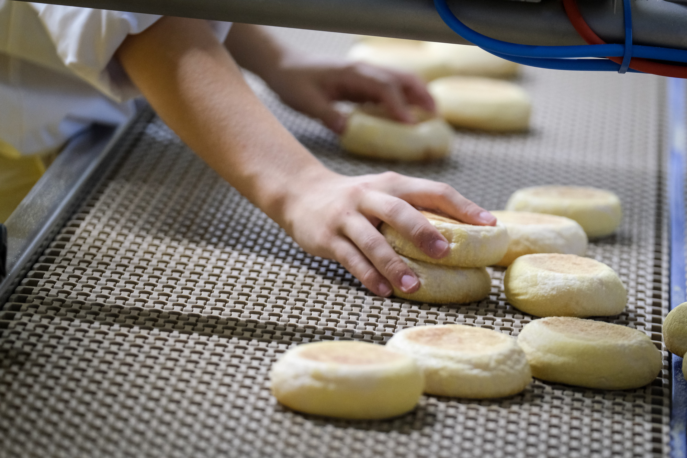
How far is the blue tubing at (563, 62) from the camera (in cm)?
121.9
